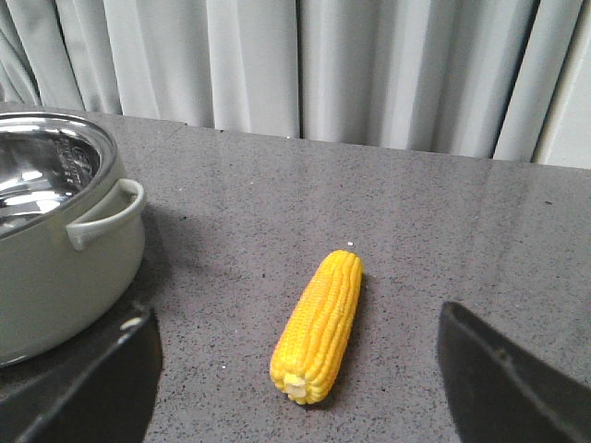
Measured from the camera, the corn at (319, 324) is 354 millimetres away.
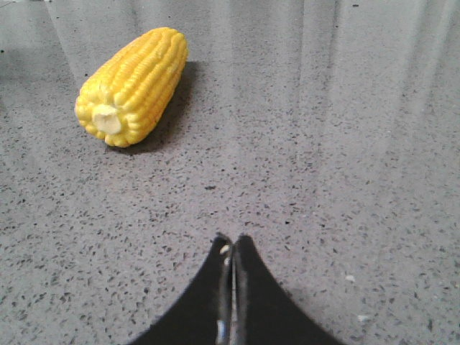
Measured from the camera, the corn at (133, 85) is 217 millimetres away.
